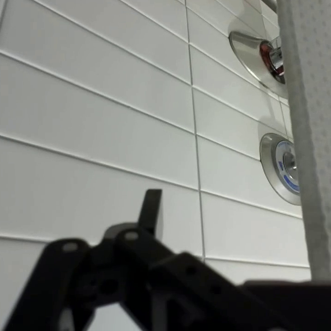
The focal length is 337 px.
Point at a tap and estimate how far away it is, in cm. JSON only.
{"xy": [281, 167], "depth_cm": 50.8}
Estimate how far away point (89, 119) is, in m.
0.317
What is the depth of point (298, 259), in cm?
47.6
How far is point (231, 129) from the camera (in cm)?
47.4
